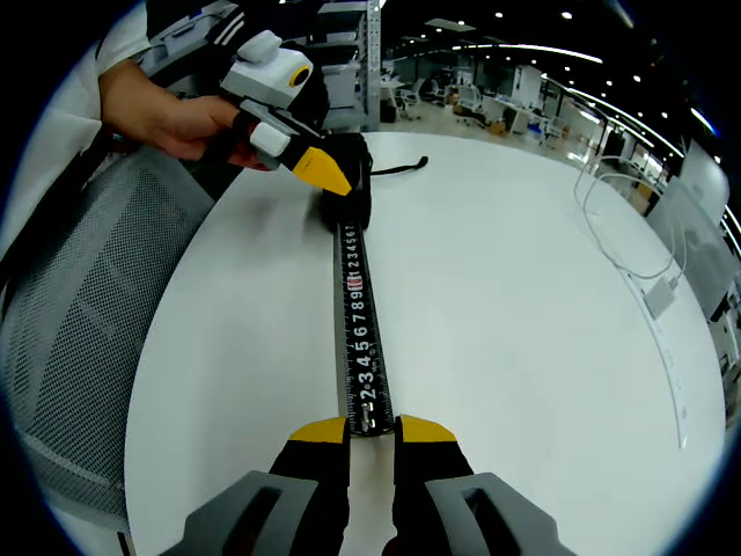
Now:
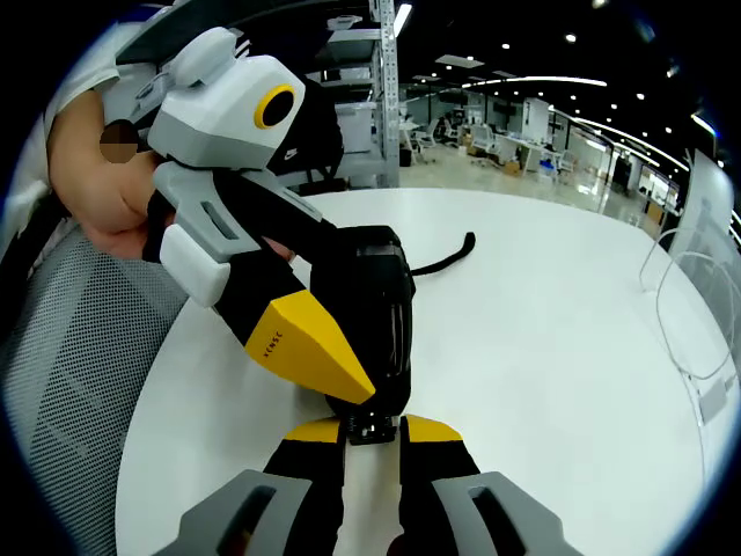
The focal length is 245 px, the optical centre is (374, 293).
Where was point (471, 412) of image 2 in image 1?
[412, 236]
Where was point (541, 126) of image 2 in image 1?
[532, 92]
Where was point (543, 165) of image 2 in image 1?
[531, 128]
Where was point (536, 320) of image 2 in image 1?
[465, 201]
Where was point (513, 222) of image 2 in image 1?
[465, 154]
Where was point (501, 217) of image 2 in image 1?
[456, 150]
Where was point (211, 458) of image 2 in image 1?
[238, 275]
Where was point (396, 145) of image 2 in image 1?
[377, 101]
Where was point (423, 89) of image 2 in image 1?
[411, 49]
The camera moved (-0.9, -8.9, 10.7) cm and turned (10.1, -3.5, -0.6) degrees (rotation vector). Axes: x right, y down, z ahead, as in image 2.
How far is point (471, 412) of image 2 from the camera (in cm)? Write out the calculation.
Same point in image 1: (412, 236)
Lens distortion: too large to triangulate
Depth by eye: about 13.2 cm
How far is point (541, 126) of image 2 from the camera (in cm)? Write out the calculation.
Same point in image 1: (532, 92)
Lens distortion: too large to triangulate
Depth by eye: about 322.8 cm
